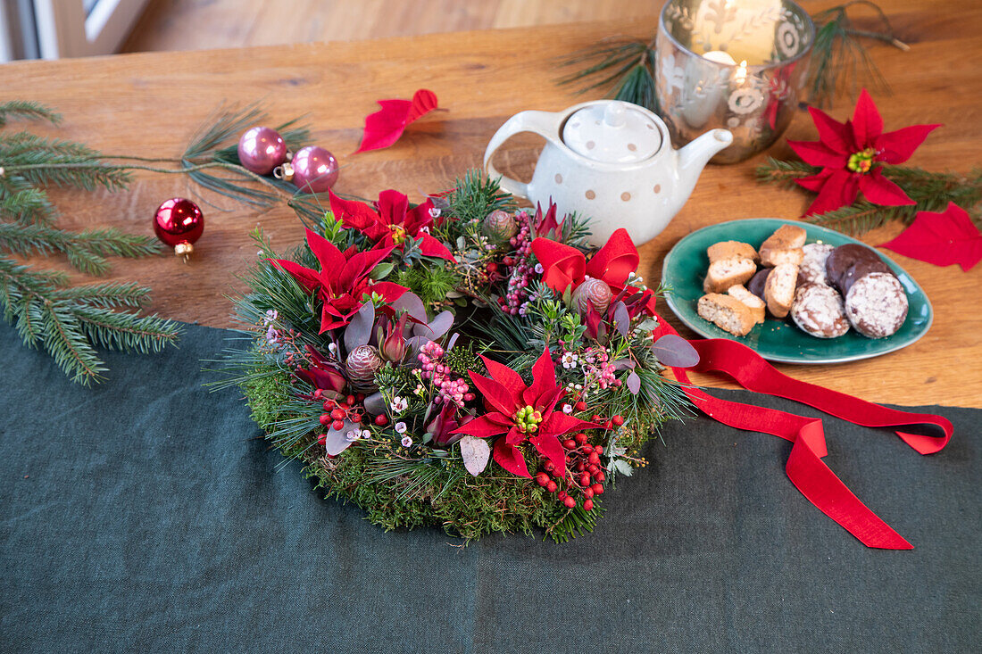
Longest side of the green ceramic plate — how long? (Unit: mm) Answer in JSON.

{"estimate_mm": 234}

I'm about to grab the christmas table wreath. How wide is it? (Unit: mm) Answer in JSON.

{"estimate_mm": 340}

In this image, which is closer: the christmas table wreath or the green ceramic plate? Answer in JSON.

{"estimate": "christmas table wreath"}

